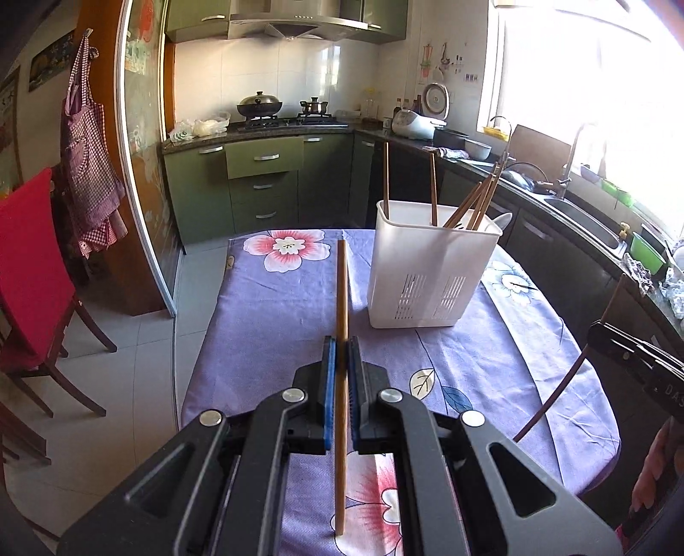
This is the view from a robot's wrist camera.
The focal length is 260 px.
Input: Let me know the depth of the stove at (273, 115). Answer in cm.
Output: 156.5 centimeters
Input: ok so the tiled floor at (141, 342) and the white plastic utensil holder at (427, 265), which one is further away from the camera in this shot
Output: the tiled floor
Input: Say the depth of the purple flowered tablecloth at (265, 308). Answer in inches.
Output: 14.3 inches
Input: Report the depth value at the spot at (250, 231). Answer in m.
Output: 1.798 meters
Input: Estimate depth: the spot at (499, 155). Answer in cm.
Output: 121.0 centimeters
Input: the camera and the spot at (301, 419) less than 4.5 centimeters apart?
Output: no
